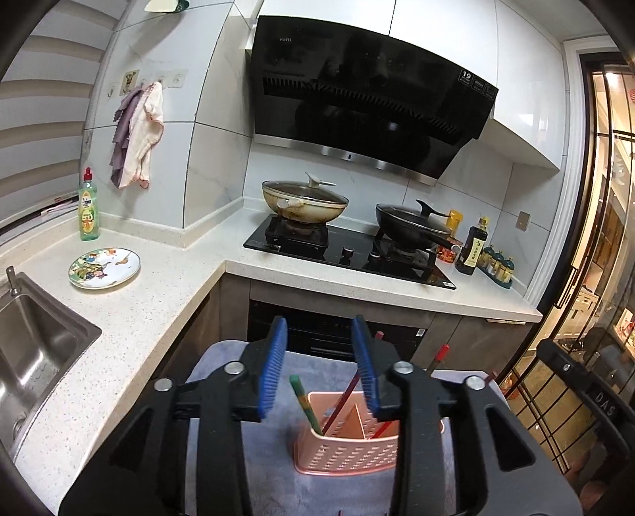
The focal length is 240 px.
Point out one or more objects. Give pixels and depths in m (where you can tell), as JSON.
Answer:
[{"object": "white counter", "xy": [151, 302], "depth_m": 0.396}, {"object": "steel sink", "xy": [35, 348]}, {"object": "green chopstick", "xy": [303, 403], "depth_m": 0.177}, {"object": "pink perforated utensil basket", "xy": [345, 448], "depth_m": 0.202}, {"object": "green soap bottle", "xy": [88, 210]}, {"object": "patterned plate", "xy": [103, 266]}]

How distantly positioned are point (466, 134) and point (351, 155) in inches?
20.16

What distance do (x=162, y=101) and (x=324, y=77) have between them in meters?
0.525

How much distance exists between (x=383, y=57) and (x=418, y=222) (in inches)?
23.37

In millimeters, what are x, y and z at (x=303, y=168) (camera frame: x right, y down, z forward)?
(-69, -423, 1104)

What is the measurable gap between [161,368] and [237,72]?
0.866 metres

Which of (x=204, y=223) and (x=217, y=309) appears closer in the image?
(x=217, y=309)

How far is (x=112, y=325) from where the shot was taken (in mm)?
304

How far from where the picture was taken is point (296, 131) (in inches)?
37.63

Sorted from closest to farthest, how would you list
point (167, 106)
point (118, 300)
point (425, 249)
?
point (118, 300)
point (167, 106)
point (425, 249)

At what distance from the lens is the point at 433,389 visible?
0.063m

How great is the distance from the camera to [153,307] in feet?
1.265

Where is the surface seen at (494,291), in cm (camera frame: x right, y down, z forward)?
(77.9, 15.1, 87.2)

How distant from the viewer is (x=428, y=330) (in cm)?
75.1

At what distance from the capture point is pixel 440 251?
110.0 cm

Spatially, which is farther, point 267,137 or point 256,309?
point 267,137

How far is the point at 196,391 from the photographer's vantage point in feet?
0.225

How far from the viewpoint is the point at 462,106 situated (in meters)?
0.645
